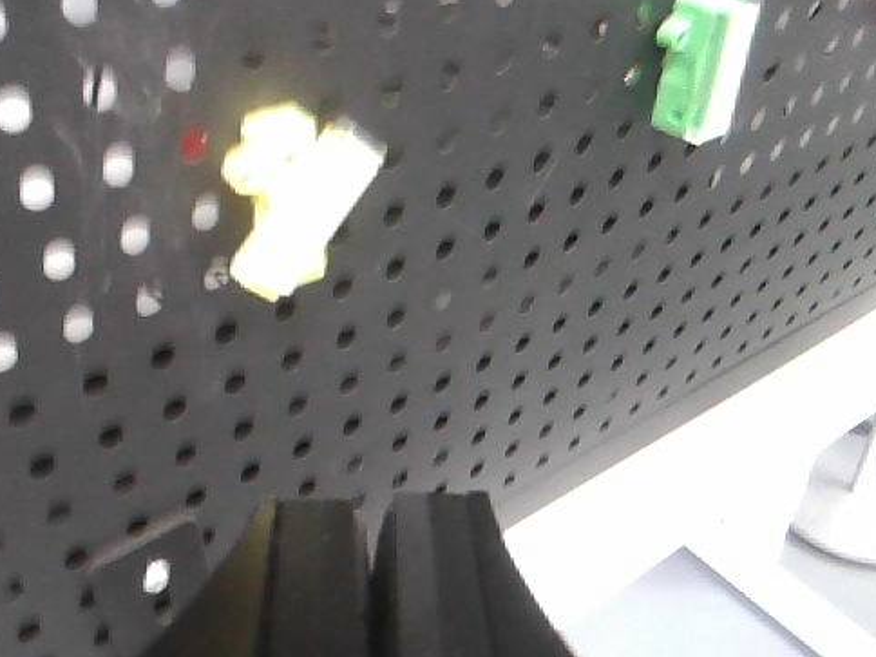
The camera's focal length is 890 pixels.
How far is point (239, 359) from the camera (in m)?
0.22
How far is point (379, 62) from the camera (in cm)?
19.6
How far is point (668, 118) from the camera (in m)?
0.25
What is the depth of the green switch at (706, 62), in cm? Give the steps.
Real size ≈ 2.1 cm
Edges: (664, 52), (745, 73)
Size in the image = √((745 − 664)² + (73 − 52)²) = 84 px
Depth = focal length × real size / size in the image = 890 × 2.1 / 84 = 22.2 cm
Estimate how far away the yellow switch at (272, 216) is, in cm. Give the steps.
Real size ≈ 3.9 cm
Edges: (237, 283), (321, 127)
Size in the image = √((321 − 237)² + (283 − 127)²) = 177 px
Depth = focal length × real size / size in the image = 890 × 3.9 / 177 = 19.6 cm
